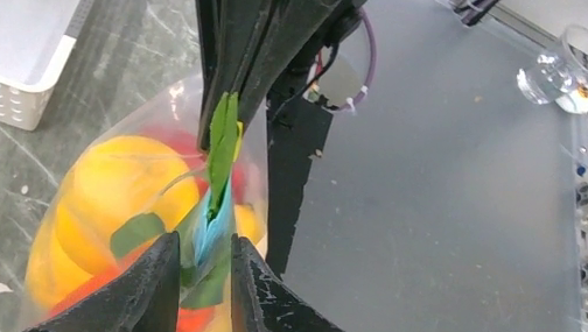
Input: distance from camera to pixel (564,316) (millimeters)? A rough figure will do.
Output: 641
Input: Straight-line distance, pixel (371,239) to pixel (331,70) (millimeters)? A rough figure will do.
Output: 216
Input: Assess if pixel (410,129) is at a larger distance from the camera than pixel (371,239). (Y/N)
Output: Y.
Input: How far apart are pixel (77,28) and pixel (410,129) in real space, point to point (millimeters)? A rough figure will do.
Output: 417
